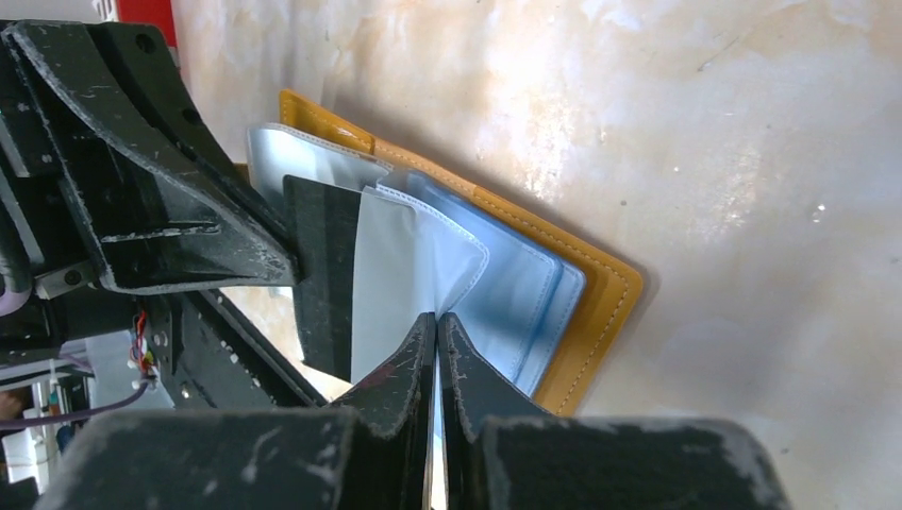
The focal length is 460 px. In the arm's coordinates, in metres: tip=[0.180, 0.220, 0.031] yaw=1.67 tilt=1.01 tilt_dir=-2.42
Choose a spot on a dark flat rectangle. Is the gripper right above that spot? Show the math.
Dark flat rectangle: at (319, 265)
Going straight down, the gripper lands at: (479, 311)
Offset right in the image ≈ -0.048 m
Offset up in the image ≈ 0.016 m
Image right, in the arm's axes = (cos(yaw), sin(yaw)) = (cos(1.67), sin(1.67)) = (-0.099, 0.995)
Image up, in the arm's axes = (-sin(yaw), cos(yaw)) = (-0.995, -0.099)
Move = offset right × image right + offset up × image up = -0.048 × (-0.099, 0.995) + 0.016 × (-0.995, -0.099) = (-0.011, -0.049) m
New position = tip + move = (0.180, 0.220) + (-0.011, -0.049) = (0.169, 0.171) m
Length of the move = √((-0.011)² + (-0.049)²) = 0.050 m
Lined up (within 0.02 m)? 0.050 ≥ 0.02, so no
